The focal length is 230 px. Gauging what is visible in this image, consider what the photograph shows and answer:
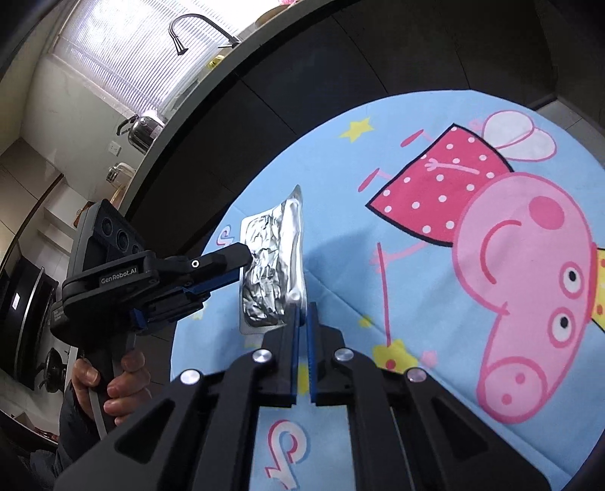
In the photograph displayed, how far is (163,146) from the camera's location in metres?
0.650

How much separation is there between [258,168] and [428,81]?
0.688 meters

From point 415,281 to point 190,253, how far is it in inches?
46.14

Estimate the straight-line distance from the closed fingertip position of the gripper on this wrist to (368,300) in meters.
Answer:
0.050

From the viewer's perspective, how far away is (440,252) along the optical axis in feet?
0.437

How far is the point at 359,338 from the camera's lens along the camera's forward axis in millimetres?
144

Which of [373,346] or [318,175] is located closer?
[373,346]

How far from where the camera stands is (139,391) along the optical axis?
12.4 centimetres

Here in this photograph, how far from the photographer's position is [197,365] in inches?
9.60

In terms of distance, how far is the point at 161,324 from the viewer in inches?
7.26

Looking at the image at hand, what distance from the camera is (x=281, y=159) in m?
0.358

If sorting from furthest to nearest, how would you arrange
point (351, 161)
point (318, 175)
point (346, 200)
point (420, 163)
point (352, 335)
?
point (318, 175) > point (351, 161) > point (346, 200) > point (420, 163) > point (352, 335)

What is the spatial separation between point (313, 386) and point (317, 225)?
173 millimetres

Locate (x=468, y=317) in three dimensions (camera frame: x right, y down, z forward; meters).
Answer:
(0.093, 0.037, 0.103)

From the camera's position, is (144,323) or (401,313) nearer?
(401,313)

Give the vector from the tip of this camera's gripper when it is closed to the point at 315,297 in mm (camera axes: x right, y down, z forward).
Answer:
(9, 1, 56)

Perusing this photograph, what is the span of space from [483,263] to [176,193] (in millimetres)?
973

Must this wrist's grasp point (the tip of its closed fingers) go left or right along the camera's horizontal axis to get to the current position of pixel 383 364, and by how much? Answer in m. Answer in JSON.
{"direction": "right", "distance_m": 0.048}

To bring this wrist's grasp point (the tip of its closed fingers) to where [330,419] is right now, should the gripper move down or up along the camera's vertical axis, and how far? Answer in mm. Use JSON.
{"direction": "down", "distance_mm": 75}

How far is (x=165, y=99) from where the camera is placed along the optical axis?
0.978m

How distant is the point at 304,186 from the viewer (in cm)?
27.5

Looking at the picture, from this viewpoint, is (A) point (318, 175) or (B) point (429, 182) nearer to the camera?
(B) point (429, 182)

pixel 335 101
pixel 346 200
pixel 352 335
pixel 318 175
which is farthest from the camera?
pixel 335 101

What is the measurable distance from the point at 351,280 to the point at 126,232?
214mm

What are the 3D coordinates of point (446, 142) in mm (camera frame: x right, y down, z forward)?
(130, -99, 164)

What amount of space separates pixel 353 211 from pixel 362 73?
24.43 inches

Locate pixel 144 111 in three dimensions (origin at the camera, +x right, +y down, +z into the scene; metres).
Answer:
(-0.997, -0.874, 0.995)
